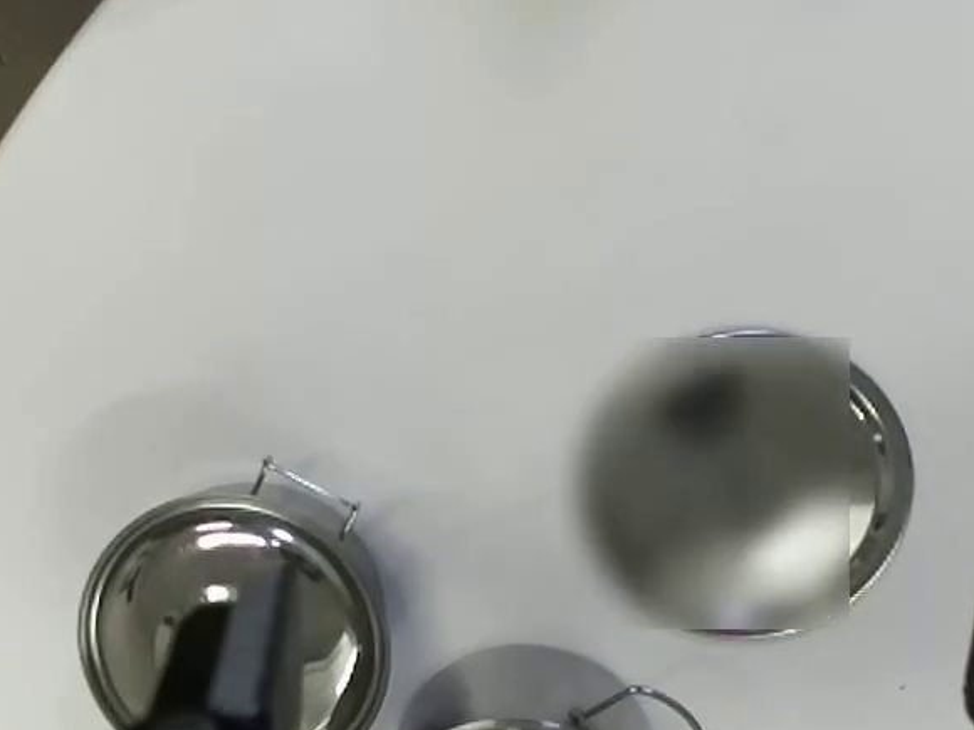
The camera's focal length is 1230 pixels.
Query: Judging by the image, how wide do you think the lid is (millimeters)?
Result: Around 103 millimetres across.
